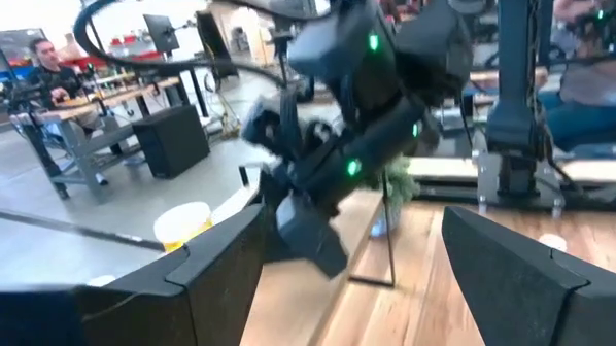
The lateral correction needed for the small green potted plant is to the right.
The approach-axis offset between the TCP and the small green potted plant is 37.4 centimetres.
